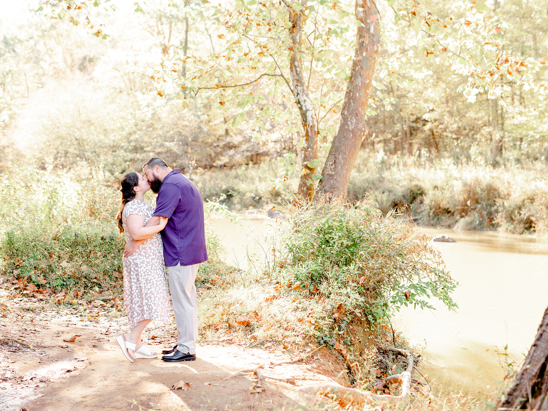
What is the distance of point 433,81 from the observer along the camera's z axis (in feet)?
71.8

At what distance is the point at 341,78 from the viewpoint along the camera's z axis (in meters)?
7.51

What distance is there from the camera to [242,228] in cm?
972

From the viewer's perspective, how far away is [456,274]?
10.6 m

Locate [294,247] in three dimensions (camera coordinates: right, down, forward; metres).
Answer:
(0.28, 0.59, 6.21)

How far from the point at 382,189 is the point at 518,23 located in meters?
10.1

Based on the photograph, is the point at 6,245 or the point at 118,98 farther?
the point at 118,98

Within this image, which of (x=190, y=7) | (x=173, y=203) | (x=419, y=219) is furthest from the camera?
(x=190, y=7)

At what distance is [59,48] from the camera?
4547 centimetres

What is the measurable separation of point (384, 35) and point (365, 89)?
7.40 feet

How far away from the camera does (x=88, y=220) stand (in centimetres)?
920

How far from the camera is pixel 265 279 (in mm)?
6452

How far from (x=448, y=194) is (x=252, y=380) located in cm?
1546

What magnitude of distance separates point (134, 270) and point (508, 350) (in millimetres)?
5585

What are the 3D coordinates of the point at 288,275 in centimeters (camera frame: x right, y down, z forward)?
(19, 93, 589)

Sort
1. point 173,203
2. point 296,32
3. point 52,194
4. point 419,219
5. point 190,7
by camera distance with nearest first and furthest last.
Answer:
point 173,203 < point 296,32 < point 52,194 < point 419,219 < point 190,7

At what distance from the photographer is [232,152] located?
2932 centimetres

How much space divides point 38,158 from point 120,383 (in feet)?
75.8

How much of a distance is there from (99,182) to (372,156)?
712 inches

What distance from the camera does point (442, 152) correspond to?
1027 inches

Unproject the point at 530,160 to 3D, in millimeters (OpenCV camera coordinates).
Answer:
(11306, -1961, 19716)

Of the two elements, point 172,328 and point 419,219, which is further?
point 419,219

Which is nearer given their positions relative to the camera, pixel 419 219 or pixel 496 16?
pixel 496 16
